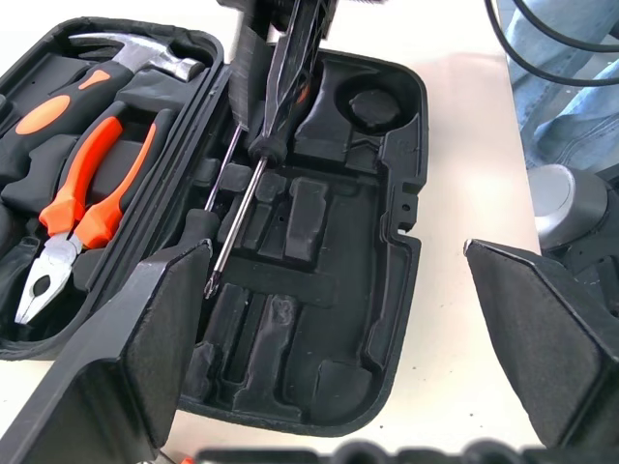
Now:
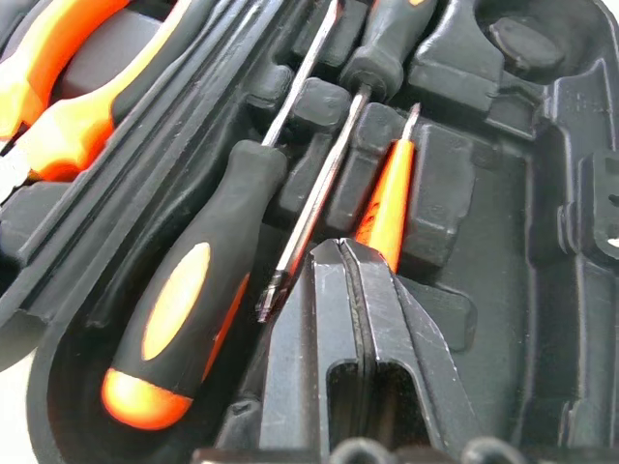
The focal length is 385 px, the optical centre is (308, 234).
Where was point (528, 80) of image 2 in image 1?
[372, 135]
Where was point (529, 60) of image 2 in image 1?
[374, 120]
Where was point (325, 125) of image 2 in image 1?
[238, 191]
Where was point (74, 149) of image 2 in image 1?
[103, 230]
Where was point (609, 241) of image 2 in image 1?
[399, 232]
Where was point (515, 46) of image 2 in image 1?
[365, 113]
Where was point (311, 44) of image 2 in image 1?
[232, 139]
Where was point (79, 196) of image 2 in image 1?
[109, 254]
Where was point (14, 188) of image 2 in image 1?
[77, 255]
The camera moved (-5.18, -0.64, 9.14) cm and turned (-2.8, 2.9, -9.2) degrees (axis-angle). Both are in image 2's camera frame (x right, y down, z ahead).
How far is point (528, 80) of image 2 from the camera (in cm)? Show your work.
In image 1: (372, 135)
Lens distortion: small
Without the rotation = (372, 135) rotated by (2.8, -2.9, 9.2) degrees = (369, 126)
Parallax in x = 369 - 528 = -159 px
Pixels from centre = 369 - 308 = 61 px
Depth = (focal length * move right - pixels from centre * move ahead) / parallax = (385 * (-5.18) - 61 * 9.14) / (-159) = (-1994.3 - 557.54) / (-159) = -2551.84 / (-159) = 16.0 cm
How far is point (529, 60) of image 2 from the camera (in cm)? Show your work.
In image 1: (374, 120)
Lens distortion: small
Without the rotation = (374, 120) rotated by (2.8, -2.9, 9.2) degrees = (374, 111)
Parallax in x = 374 - 529 = -155 px
Pixels from centre = 374 - 308 = 66 px
Depth = (focal length * move right - pixels from centre * move ahead) / parallax = (385 * (-5.18) - 66 * 9.14) / (-155) = (-1994.3 - 603.24) / (-155) = -2597.54 / (-155) = 16.8 cm
